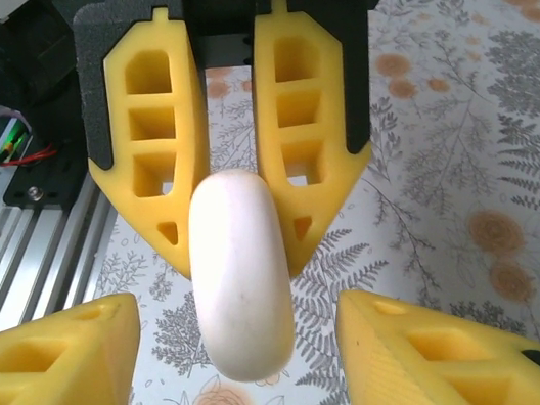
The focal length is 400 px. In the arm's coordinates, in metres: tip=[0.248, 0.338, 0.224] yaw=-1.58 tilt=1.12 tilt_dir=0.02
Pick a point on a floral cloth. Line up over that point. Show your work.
Floral cloth: at (447, 225)
Going straight down, the gripper lands at: (238, 311)
Error right in the picture ≈ 0.162 m
Error up in the picture ≈ 0.131 m
Picture right, in the arm's axes = (cos(yaw), sin(yaw)) = (cos(-1.58), sin(-1.58)) = (-0.009, -1.000)
Picture up, in the arm's axes = (-sin(yaw), cos(yaw)) = (1.000, -0.009)
Move = error right × picture right + error up × picture up = 0.162 × (-0.009, -1.000) + 0.131 × (1.000, -0.009) = (0.130, -0.163) m
Target = tip + move = (0.248, 0.338) + (0.130, -0.163) = (0.378, 0.175) m
Distance to move = √(0.130² + (-0.163)²) = 0.208 m
Lined up before moving (within 0.02 m)? 0.208 ≥ 0.02, so no
